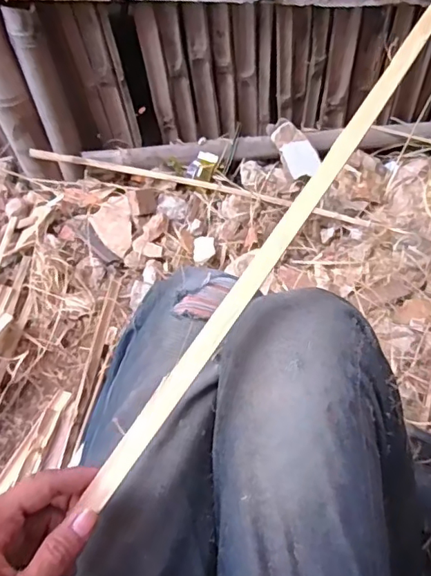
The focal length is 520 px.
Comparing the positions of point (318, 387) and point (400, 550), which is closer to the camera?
point (318, 387)

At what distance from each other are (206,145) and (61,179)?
0.29 meters

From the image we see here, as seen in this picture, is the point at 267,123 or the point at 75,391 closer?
the point at 75,391

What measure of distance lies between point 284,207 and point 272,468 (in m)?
0.67

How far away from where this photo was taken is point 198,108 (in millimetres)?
979

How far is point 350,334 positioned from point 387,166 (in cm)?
75.4

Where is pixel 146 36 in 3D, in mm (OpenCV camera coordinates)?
(-112, -415, 855)

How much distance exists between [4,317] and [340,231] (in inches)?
24.00

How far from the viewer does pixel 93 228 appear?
0.95 m

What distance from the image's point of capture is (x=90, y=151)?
99.6 cm

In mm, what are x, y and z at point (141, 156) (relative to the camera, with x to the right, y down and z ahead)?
(-136, -246, 982)

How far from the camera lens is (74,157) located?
3.095 ft

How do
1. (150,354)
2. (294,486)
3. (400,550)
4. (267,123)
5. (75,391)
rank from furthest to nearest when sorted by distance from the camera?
1. (267,123)
2. (75,391)
3. (400,550)
4. (150,354)
5. (294,486)

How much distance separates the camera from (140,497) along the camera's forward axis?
1.370ft

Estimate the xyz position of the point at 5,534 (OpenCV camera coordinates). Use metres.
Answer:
(-0.128, 0.151, 0.346)

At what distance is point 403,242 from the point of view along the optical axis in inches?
36.98

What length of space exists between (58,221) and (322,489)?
75.0cm

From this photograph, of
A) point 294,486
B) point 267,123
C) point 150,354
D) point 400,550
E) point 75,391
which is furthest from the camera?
point 267,123

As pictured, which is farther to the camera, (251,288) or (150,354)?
(150,354)

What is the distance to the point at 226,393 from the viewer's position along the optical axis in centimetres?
40.8

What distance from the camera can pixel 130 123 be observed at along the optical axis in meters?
0.97

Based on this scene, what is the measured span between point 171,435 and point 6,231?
2.232 feet

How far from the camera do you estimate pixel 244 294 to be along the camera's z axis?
0.38 metres
